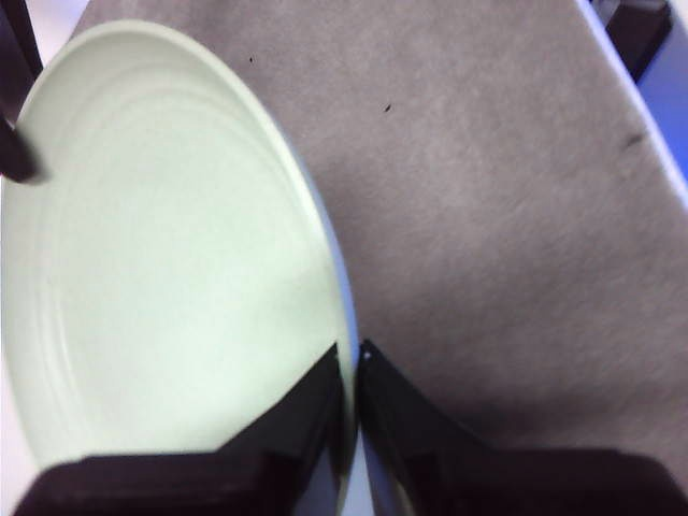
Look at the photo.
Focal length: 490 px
Can you tell how much farther the camera is from the point at 558,173 than from the point at 180,305 in centimetres? Answer in a sentence.
The depth offset of the point at 558,173 relative to the point at 180,305 is 8.5 centimeters.
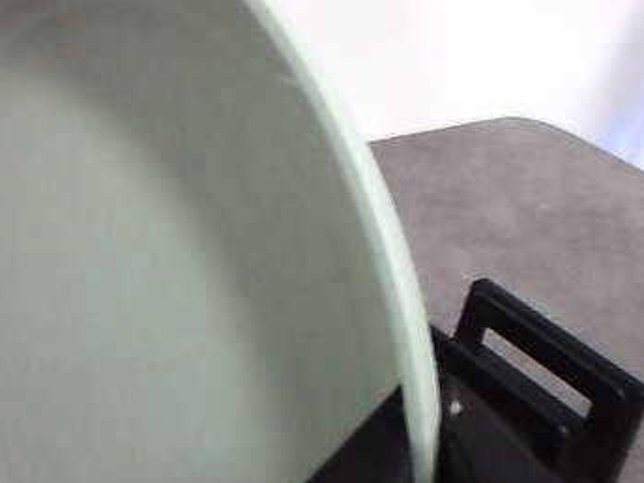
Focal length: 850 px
Can you tell how much farther the camera is from the point at 334,6 than from the point at 285,77 in centimetres? Answer in a sentence.
The depth offset of the point at 334,6 relative to the point at 285,77 is 62.4 centimeters.
